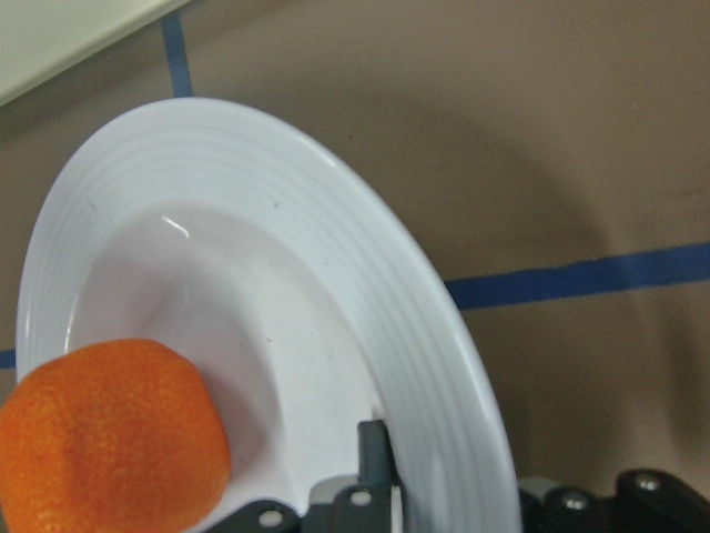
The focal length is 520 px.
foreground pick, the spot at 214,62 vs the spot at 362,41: the spot at 362,41
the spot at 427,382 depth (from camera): 4.5 in
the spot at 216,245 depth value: 6.3 in
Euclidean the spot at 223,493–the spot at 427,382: 4.3 in
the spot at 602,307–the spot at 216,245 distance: 4.6 in
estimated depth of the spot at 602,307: 5.8 in
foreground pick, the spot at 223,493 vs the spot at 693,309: the spot at 693,309
